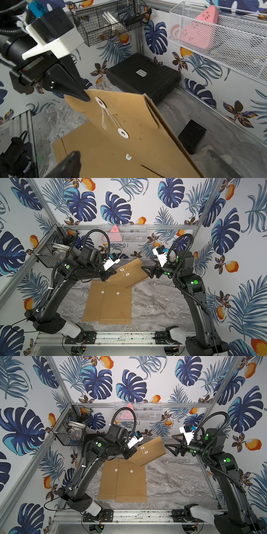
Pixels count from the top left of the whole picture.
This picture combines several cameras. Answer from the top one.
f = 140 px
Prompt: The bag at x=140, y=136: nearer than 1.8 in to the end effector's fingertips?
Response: No.

